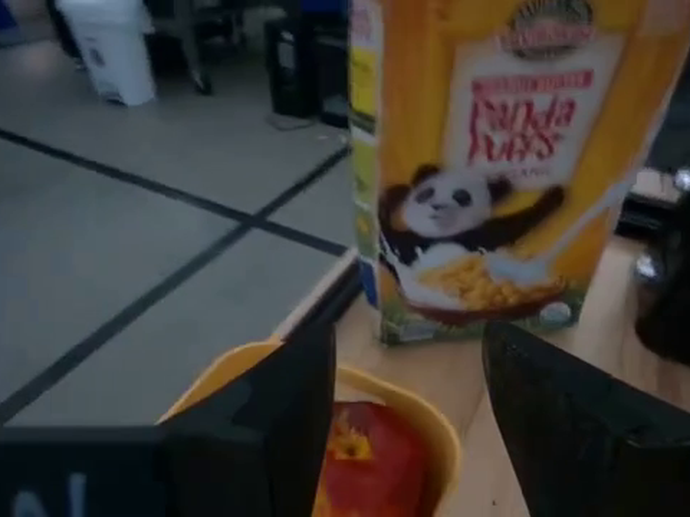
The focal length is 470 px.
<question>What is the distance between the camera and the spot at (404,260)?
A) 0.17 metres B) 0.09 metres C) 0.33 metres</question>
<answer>C) 0.33 metres</answer>
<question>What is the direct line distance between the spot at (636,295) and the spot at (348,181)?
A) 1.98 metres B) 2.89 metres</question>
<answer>A) 1.98 metres</answer>
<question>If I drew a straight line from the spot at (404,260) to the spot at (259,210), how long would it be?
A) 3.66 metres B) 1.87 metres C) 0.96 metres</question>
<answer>B) 1.87 metres</answer>
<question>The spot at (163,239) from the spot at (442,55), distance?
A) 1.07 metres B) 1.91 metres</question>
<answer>B) 1.91 metres</answer>
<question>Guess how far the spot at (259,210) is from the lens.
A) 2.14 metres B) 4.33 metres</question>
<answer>A) 2.14 metres</answer>
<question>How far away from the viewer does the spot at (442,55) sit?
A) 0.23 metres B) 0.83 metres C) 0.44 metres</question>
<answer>A) 0.23 metres</answer>
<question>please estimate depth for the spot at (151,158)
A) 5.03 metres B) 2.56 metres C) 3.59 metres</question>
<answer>B) 2.56 metres</answer>
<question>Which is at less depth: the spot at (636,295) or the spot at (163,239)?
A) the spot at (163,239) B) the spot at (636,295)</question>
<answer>B) the spot at (636,295)</answer>
